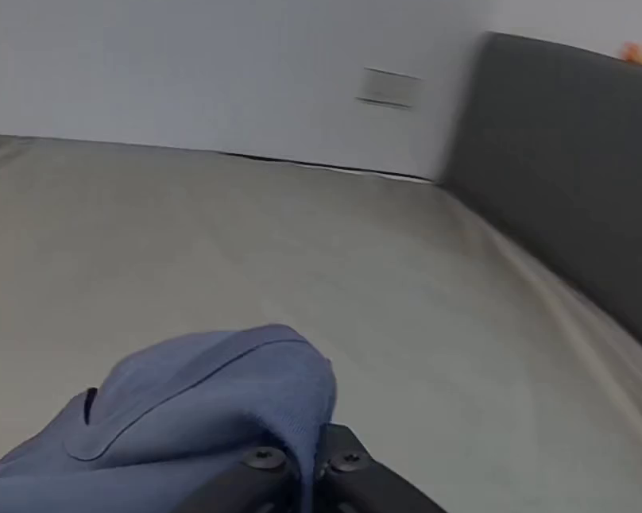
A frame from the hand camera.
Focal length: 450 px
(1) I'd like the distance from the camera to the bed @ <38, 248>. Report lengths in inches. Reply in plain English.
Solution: The bed @ <38, 248> appears at a camera distance of 24 in.
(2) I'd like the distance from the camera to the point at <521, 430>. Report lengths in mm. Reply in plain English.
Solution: The depth of the point at <521, 430> is 499 mm.
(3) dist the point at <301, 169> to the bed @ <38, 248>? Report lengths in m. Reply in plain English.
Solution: The straight-line distance between the point at <301, 169> and the bed @ <38, 248> is 0.72 m.
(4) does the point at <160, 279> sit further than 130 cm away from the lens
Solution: No
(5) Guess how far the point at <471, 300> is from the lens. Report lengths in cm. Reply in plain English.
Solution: The point at <471, 300> is at a depth of 76 cm.
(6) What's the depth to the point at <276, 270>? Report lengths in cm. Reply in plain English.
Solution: Looking through the camera, the point at <276, 270> is about 71 cm away.
